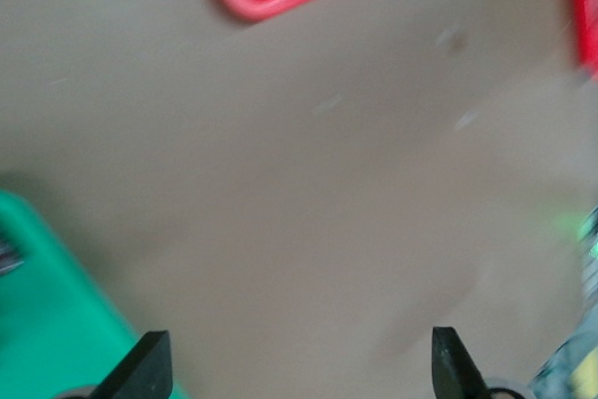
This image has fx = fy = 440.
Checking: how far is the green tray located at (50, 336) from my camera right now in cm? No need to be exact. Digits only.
40
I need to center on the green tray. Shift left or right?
left
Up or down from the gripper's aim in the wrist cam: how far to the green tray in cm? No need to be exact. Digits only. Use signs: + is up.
-11
